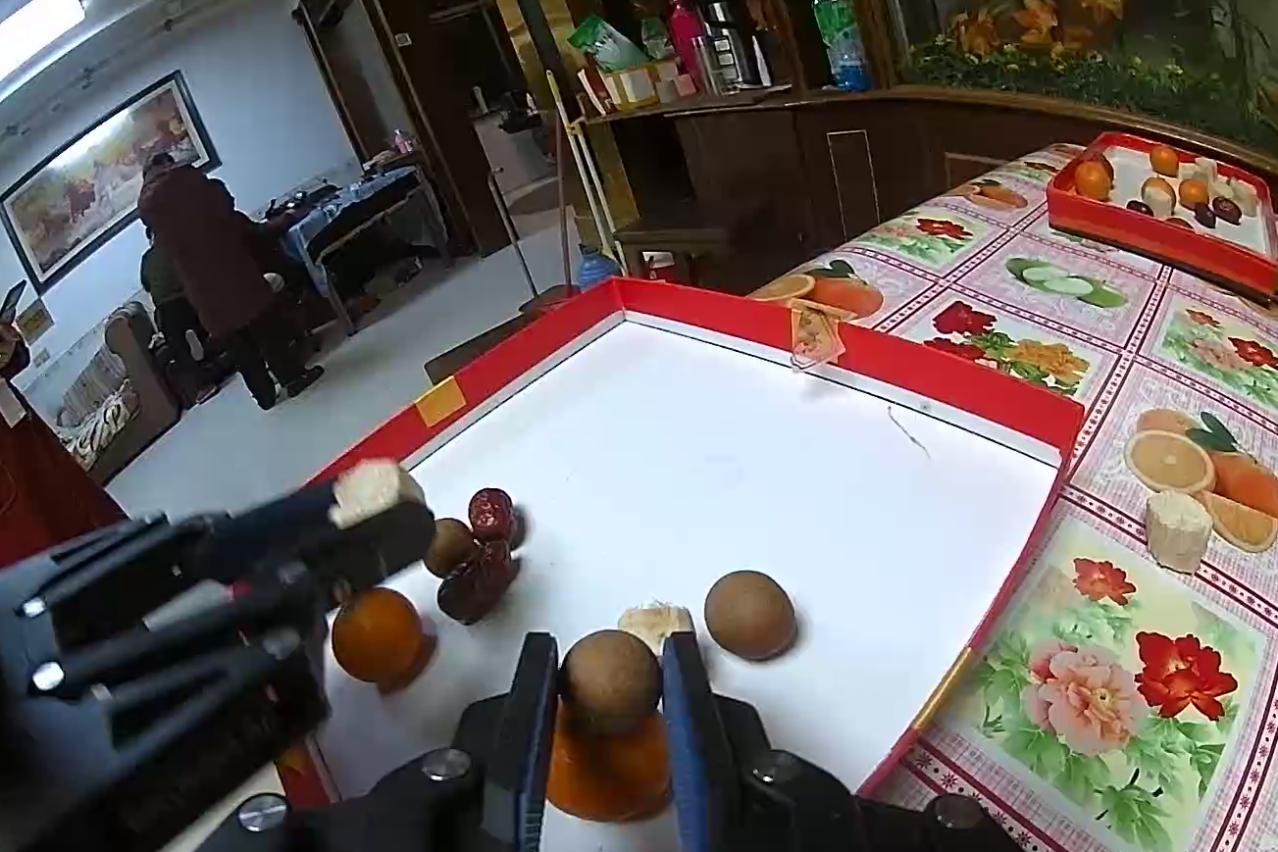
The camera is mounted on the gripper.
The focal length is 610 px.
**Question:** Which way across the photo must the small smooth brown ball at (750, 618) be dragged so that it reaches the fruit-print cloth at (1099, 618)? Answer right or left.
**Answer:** Right.

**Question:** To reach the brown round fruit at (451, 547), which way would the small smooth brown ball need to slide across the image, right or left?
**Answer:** Left.

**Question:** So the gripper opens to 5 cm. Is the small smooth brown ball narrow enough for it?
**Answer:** Yes.

